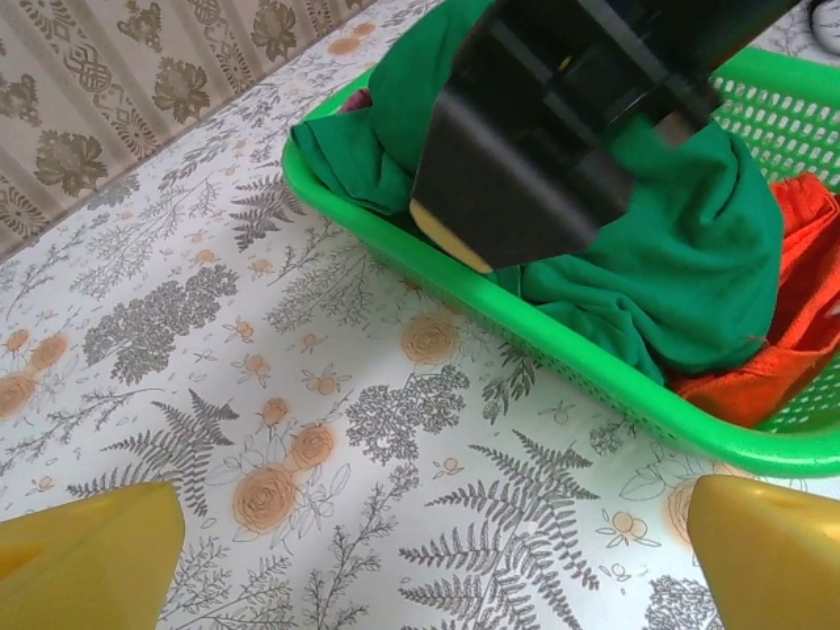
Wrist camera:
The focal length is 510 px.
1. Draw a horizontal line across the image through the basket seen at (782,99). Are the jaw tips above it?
no
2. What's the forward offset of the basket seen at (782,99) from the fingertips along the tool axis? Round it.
about 28 cm
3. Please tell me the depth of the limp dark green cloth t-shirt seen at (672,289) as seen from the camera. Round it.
about 25 cm
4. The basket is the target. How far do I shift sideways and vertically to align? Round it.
23 cm to the right, 6 cm up
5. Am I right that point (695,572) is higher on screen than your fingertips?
no
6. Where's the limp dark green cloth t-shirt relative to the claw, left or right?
right
